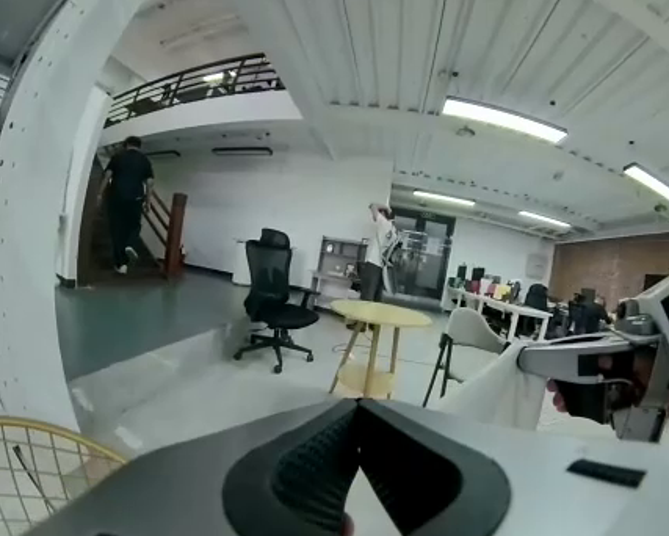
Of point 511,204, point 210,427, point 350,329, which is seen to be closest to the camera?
point 210,427

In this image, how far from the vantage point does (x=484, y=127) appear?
92.39 inches

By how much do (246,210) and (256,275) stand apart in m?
2.74

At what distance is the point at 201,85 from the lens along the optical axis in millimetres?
3523

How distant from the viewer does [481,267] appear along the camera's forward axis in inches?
175.79

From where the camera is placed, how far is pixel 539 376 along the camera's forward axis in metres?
0.16

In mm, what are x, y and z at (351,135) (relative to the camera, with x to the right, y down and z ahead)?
(239, -2046, 3407)

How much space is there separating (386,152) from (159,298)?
12.664 feet

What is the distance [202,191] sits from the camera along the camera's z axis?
4.56 meters

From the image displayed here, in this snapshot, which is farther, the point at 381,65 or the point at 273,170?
the point at 273,170

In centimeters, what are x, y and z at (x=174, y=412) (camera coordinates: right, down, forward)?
(-91.0, 79.2, 107.4)

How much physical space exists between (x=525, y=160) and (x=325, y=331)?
383.7 centimetres

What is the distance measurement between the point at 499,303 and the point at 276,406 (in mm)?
3217

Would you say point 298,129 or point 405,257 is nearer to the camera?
point 298,129

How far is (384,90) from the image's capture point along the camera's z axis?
7.464ft

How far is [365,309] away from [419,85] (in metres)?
2.38

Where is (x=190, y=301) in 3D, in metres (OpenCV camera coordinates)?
(-1.539, 0.344, 2.336)

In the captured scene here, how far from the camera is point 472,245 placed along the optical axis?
4588 millimetres

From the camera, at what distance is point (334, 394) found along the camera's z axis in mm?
1580

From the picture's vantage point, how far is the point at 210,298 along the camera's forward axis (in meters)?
2.63

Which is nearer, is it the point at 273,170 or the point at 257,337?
the point at 257,337

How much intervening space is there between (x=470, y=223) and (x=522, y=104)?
311.2cm

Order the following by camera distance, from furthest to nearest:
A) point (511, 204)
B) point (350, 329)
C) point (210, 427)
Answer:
1. point (511, 204)
2. point (350, 329)
3. point (210, 427)
